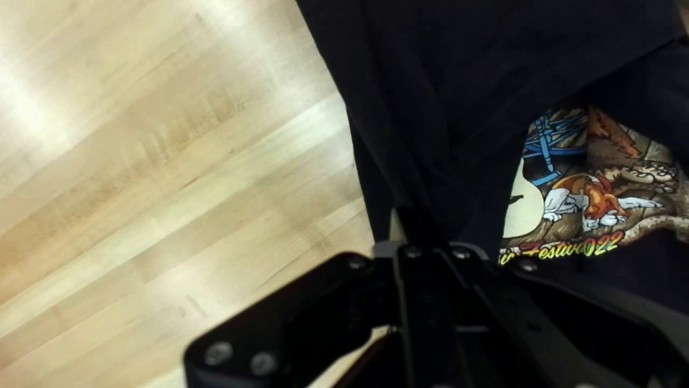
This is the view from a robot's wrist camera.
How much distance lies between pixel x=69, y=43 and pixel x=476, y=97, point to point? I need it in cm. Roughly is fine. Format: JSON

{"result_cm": 31}

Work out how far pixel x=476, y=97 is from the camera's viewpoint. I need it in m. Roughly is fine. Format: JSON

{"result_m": 0.25}

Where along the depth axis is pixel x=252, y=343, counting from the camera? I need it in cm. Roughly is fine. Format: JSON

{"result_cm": 9}

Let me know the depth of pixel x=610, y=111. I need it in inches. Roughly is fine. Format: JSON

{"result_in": 10}

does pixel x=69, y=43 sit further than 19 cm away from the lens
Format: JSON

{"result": true}

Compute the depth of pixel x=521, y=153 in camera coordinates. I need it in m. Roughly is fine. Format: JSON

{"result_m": 0.28}

